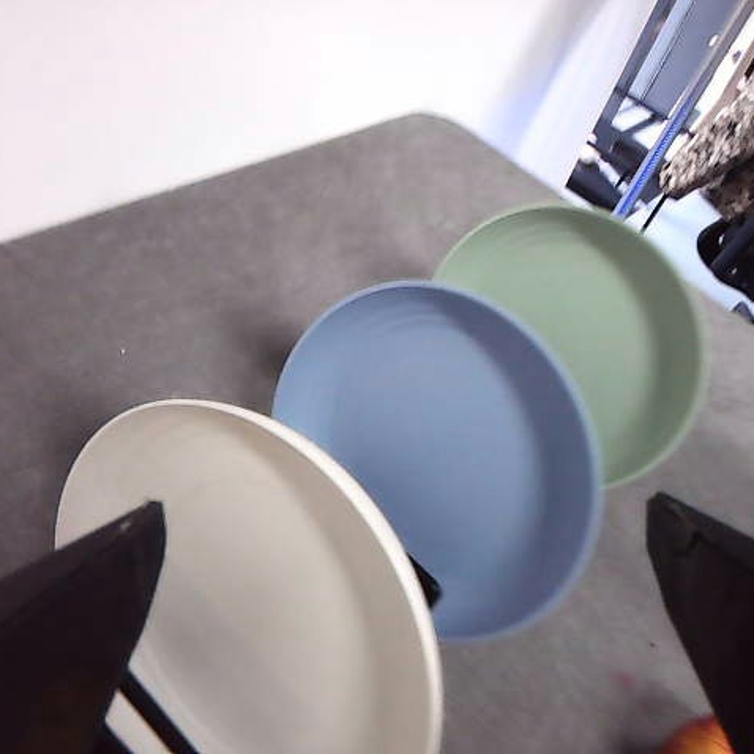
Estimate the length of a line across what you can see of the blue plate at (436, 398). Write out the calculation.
Real span ≈ 19.3 cm
Edge pixels: (347, 300), (567, 588)
Apparent span = √((567 − 347)² + (588 − 300)²) = 362 px
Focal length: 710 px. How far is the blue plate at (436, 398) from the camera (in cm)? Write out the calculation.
Distance = focal length × real span ÷ apparent span = 710 × 19.3 ÷ 362 = 37.9 cm
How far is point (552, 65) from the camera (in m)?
1.117
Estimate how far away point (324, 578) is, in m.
0.307
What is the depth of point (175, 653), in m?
0.356
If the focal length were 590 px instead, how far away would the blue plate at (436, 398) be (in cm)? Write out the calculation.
Distance = focal length × real span ÷ apparent span = 590 × 19.3 ÷ 362 = 31.5 cm
